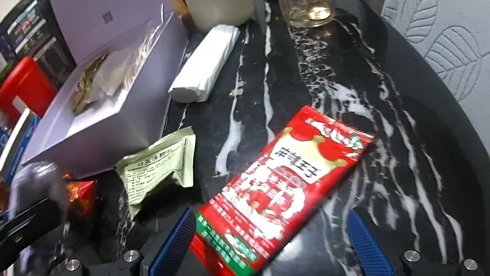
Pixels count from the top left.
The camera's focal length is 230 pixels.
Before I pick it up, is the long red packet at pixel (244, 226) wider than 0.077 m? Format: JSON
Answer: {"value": false}
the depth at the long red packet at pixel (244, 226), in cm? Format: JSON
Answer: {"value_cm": 12}
